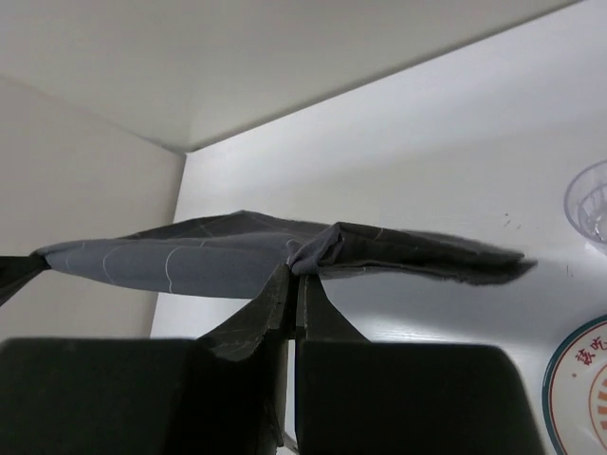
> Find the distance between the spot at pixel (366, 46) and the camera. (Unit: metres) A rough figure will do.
Its depth is about 0.61 m.
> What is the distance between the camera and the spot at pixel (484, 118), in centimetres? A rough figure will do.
The spot at pixel (484, 118) sits about 52 cm away.
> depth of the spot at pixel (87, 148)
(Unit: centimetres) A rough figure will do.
It's roughly 87 cm from the lens.
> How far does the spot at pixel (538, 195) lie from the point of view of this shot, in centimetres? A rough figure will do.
45 cm from the camera.
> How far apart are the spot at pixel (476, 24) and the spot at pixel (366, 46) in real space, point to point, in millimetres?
Roughly 166 mm in a straight line.
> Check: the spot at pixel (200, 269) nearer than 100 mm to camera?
No.
